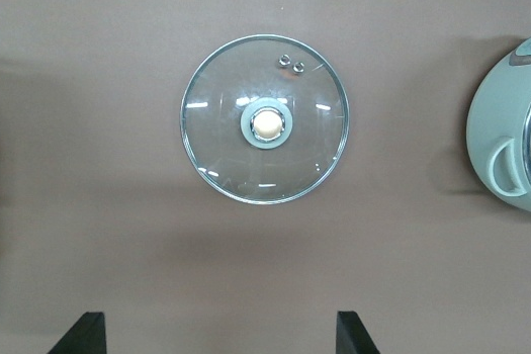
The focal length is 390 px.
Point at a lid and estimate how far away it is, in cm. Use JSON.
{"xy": [265, 112], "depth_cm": 51.1}
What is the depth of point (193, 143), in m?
0.57
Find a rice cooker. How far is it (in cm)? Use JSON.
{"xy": [514, 99], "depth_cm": 46.3}
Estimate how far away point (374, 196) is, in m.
0.59
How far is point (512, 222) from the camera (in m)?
0.60
